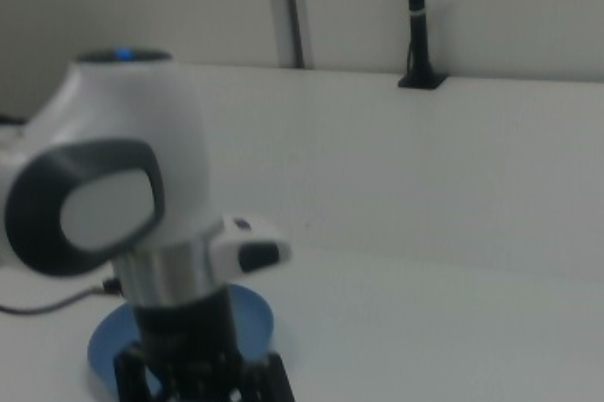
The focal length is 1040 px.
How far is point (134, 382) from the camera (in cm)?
84.2
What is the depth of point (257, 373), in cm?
77.6
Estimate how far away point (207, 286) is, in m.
0.745
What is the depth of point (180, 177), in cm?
70.5
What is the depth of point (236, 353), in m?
0.796
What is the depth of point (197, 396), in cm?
81.5
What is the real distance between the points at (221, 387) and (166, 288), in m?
0.106
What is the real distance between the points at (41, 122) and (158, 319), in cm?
17.2
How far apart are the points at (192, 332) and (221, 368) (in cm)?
4.5
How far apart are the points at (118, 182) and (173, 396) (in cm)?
23.2
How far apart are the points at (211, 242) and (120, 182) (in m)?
0.103
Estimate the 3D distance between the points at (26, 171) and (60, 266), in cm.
6.2
